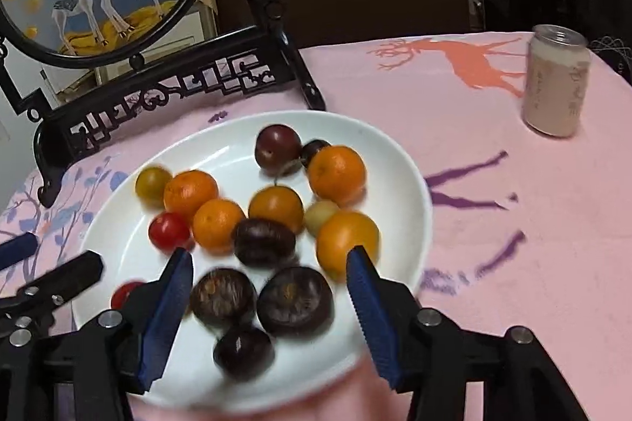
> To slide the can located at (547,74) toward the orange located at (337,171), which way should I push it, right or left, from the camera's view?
left
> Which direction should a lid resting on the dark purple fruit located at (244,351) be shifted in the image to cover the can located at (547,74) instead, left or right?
right
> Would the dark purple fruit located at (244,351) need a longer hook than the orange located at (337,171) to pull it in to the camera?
no
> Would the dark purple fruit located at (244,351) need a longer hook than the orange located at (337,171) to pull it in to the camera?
no
